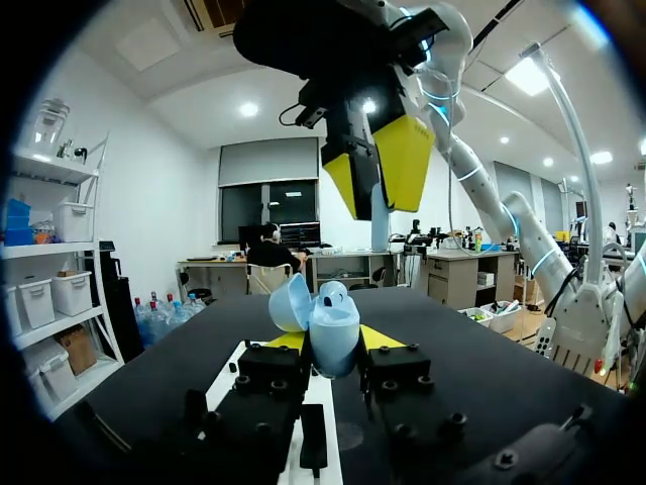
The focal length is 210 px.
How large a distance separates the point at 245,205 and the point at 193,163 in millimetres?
1094

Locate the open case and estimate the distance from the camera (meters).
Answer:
(328, 321), 0.088 meters

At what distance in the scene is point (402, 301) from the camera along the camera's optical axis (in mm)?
575

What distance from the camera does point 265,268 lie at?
5.788 ft

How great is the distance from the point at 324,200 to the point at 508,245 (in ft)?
8.016

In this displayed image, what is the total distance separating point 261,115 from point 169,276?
2.240 metres

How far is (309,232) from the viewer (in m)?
2.909

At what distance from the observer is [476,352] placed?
25.5cm

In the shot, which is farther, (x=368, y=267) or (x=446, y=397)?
(x=368, y=267)

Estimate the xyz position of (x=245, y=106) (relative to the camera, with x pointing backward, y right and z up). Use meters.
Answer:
(-1.881, -0.989, 1.588)

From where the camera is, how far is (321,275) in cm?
266.8

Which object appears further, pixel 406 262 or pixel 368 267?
pixel 368 267

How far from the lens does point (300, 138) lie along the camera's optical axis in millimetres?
2919

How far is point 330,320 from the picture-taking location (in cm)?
8.9

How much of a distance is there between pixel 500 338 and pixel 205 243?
3402 mm

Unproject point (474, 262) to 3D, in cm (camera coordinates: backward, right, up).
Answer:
(-161.2, 128.3, -14.0)

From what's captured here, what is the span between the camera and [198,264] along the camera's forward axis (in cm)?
214.5

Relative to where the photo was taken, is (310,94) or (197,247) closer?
(310,94)
